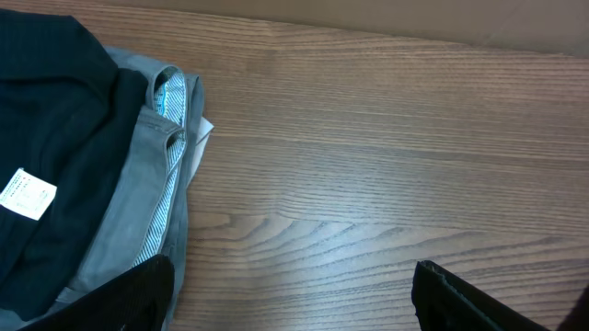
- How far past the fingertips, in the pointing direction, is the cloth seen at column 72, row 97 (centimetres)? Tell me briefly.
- 12.8 centimeters from the fingertips.
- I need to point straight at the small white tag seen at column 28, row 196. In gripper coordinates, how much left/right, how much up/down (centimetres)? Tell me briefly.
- It's 18.7 centimeters left and 3.8 centimeters down.
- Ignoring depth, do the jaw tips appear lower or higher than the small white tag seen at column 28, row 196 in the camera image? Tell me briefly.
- The jaw tips are lower in the camera image.
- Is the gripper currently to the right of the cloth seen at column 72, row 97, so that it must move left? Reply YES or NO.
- YES
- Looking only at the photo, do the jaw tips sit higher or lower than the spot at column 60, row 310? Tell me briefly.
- The jaw tips are higher in the photo.
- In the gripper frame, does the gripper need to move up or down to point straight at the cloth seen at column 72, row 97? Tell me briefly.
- Shift up.
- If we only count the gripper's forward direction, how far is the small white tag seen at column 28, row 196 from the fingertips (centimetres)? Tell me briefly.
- Something like 10.6 centimeters.
